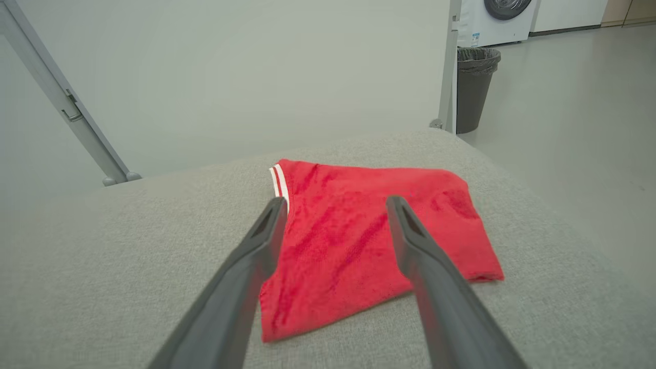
Does pixel (156, 89) or pixel (574, 335) sit farther from the camera? Tell me briefly.
Of pixel (156, 89) and pixel (574, 335), the camera is farther from pixel (156, 89).
Does pixel (95, 234) or pixel (548, 142) sit farther from the camera? Tell me briefly.
Of pixel (95, 234) and pixel (548, 142), the camera is farther from pixel (548, 142).
Does pixel (511, 124) or pixel (374, 206) sit farther from the camera? Tell me briefly.
Of pixel (511, 124) and pixel (374, 206), the camera is farther from pixel (511, 124).
What is the distance between the camera and pixel (598, 342), in m? Tell me briefly.
Pixel (598, 342) is at a depth of 0.159 m.
If you stretched a string from pixel (574, 335) straight to pixel (95, 234), how long would it be, in m? Tell me briefly.
A string stretched from pixel (574, 335) to pixel (95, 234) would measure 0.475 m.
Estimate the true distance between pixel (598, 342) and pixel (548, 142). Use m. Tell me briefly.
Pixel (598, 342) and pixel (548, 142) are 1.228 m apart.
